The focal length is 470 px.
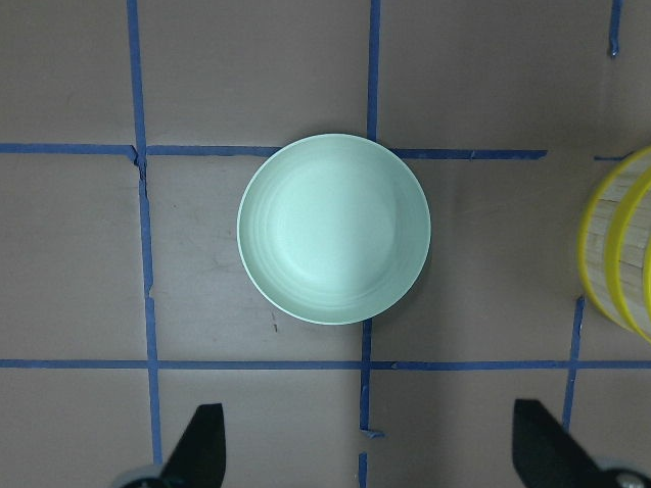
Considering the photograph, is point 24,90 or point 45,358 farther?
point 45,358

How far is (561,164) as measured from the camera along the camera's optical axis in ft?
1.67

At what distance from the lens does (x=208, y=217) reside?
20.27 inches

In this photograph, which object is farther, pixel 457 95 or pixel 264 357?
pixel 264 357

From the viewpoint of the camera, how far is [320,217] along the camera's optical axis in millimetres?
512

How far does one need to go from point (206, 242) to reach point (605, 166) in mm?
440

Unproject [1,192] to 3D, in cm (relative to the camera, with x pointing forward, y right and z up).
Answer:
(50.6, -34.5, 5.5)

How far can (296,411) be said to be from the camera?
55.7 cm

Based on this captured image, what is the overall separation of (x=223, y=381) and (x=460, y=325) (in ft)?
0.92

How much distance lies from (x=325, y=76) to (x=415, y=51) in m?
0.10

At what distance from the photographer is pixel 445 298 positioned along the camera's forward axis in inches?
21.03

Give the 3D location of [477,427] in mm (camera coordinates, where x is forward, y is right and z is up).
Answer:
(563, 182, -219)

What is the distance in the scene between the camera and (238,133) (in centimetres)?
49.9

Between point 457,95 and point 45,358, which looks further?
point 45,358

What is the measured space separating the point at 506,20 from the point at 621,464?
0.54 m

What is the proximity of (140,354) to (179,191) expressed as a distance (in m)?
0.19

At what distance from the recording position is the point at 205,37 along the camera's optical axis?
1.579 feet

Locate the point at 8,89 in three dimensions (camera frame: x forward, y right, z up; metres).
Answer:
(0.487, -0.325, 0.159)

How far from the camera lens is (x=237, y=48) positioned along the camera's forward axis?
48.3cm

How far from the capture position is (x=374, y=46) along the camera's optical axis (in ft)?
1.59

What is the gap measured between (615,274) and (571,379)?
0.17 meters
